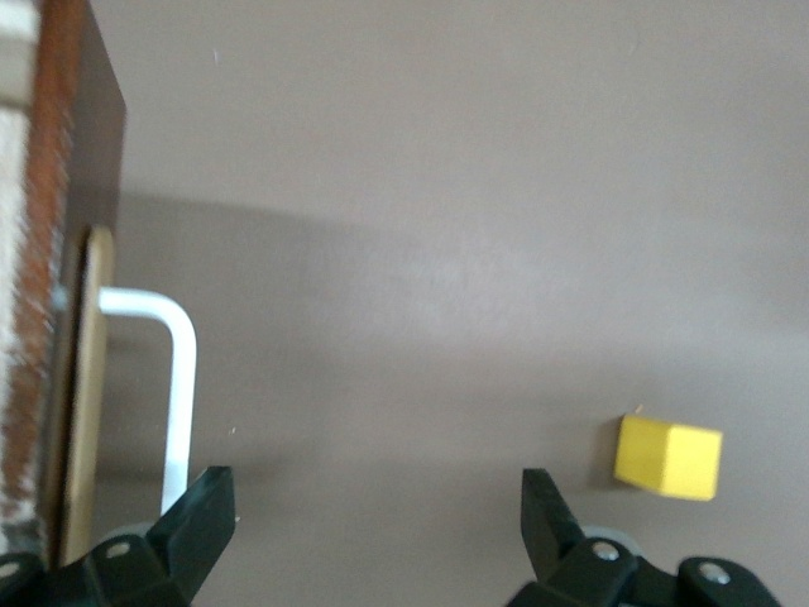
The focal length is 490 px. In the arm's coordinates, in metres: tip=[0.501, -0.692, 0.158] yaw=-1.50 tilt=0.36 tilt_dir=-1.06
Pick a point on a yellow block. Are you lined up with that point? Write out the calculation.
Yellow block: at (666, 458)
Spot straight below the gripper: (313, 419)
Gap right in the picture ≈ 0.238 m
Gap up in the picture ≈ -0.035 m
Picture right, in the arm's axes = (cos(yaw), sin(yaw)) = (cos(-1.50), sin(-1.50)) = (0.071, -0.997)
Picture up, in the arm's axes = (-sin(yaw), cos(yaw)) = (0.997, 0.071)
Move = gap right × picture right + gap up × picture up = 0.238 × (0.071, -0.997) + (-0.035) × (0.997, 0.071) = (-0.018, -0.240) m
New position = tip + move = (0.501, -0.692) + (-0.018, -0.240) = (0.483, -0.932) m
Length of the move = √((-0.018)² + (-0.240)²) = 0.241 m
Lined up (within 0.02 m)? 0.241 ≥ 0.02, so no
